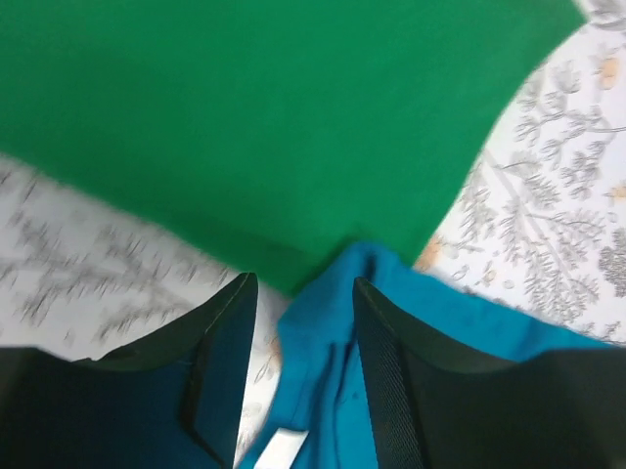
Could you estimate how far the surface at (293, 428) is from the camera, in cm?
20.6
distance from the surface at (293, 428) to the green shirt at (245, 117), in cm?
16.1
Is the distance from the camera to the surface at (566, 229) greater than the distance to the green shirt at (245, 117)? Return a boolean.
true
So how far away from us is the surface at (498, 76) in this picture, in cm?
18.5
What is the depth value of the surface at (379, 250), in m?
0.171
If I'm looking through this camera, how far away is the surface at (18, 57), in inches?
5.3
